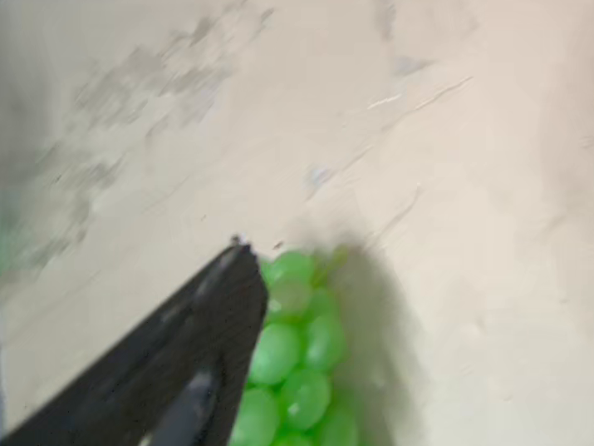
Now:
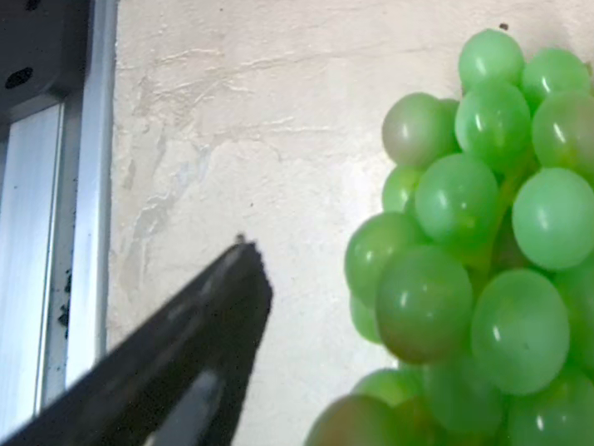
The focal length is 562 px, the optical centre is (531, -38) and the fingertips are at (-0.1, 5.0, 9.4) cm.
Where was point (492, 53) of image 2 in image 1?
[276, 265]
